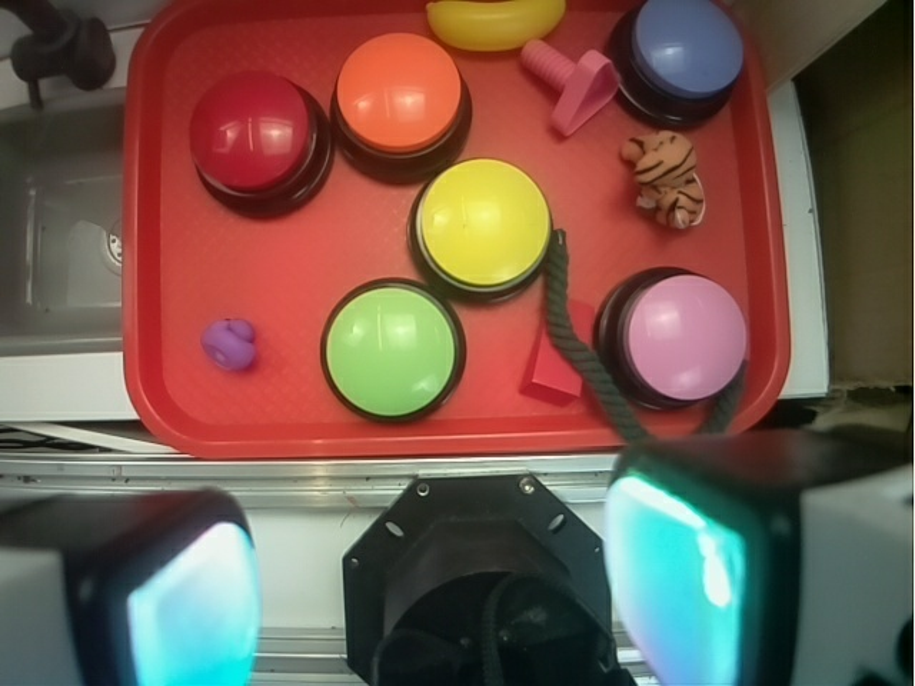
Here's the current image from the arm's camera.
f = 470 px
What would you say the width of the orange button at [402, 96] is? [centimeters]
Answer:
7.7 cm
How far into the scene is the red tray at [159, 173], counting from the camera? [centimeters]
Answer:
Somewhere near 31.6 cm.
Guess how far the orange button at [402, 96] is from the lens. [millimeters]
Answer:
Close to 272 mm.
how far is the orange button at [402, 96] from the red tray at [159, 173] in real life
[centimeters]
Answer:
approx 17.9 cm
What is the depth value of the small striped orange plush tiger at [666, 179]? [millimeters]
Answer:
It's roughly 258 mm from the lens.
